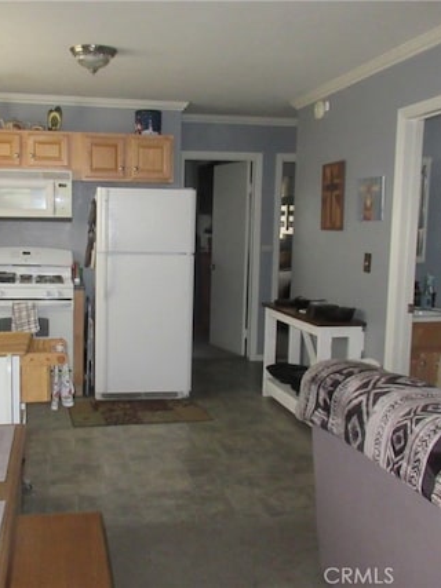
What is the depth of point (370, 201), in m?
3.95
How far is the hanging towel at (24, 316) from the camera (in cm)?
466.4
